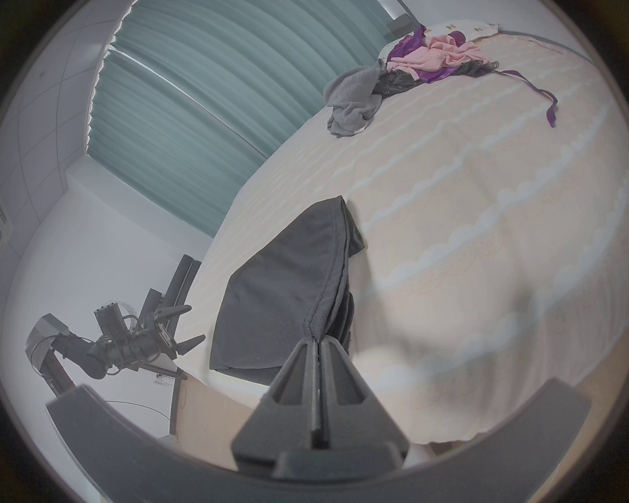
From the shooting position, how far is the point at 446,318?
92 millimetres

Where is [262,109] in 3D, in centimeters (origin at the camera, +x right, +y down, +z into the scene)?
(-45.0, -124.7, 118.6)

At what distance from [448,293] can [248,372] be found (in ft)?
0.751

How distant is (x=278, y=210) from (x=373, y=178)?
25.3 cm

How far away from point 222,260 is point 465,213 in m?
0.648

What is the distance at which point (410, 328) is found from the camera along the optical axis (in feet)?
0.346

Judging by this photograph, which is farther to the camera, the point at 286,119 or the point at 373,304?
the point at 286,119

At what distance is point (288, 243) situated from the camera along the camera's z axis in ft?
0.787

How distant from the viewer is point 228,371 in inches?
8.37

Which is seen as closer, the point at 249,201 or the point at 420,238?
the point at 420,238

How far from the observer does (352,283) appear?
0.534 ft

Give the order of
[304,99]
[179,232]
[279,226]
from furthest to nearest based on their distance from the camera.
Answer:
[179,232] > [304,99] > [279,226]

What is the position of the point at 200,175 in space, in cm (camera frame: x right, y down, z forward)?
(-132.4, -88.7, 164.4)

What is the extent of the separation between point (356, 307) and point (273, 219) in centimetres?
31.2

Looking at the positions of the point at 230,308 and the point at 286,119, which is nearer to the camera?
the point at 230,308

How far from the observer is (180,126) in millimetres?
1171

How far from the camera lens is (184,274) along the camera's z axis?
1.945 metres

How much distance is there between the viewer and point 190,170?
62.01 inches

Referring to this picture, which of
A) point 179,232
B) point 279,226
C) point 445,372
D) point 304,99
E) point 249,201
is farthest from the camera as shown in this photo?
point 179,232

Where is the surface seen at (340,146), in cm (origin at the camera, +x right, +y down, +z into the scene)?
(6.1, -24.3, 35.2)

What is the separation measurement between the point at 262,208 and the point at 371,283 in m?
0.469

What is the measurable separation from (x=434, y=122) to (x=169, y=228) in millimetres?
2829

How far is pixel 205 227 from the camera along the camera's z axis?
2.304 metres
